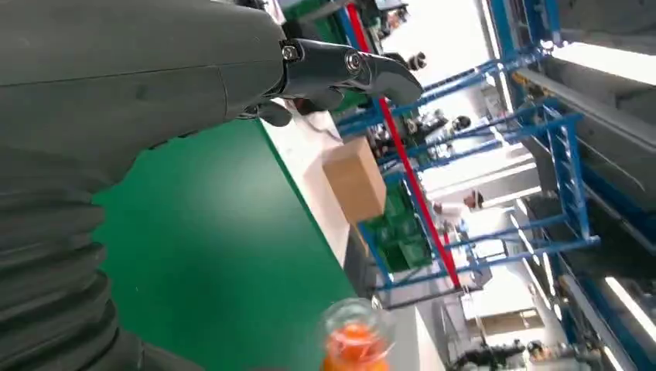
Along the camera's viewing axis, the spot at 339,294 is 76.9cm out.
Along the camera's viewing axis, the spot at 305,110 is 90.2cm out.
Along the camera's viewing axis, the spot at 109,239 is 29.5cm out.
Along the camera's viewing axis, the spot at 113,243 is 29.6cm out.
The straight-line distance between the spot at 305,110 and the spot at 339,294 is 48.5cm.
